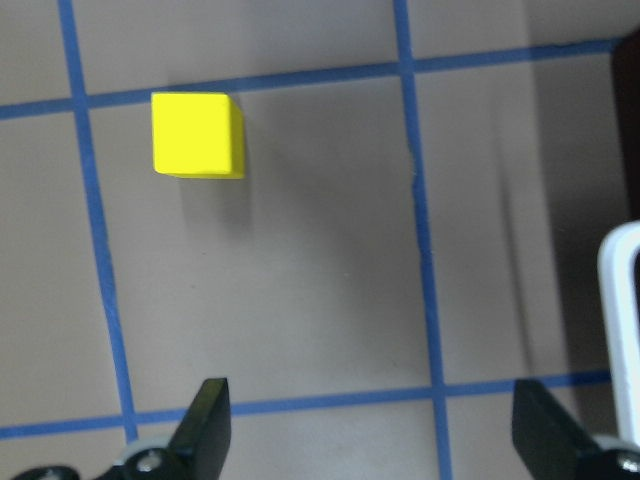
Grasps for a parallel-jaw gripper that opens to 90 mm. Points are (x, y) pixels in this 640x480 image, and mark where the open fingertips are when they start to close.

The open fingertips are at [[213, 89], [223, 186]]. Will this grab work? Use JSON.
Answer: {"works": true}

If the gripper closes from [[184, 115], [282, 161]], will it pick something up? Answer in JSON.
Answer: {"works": false, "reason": "finger_hits_object"}

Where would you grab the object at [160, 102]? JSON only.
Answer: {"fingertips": [[138, 137], [270, 154]]}

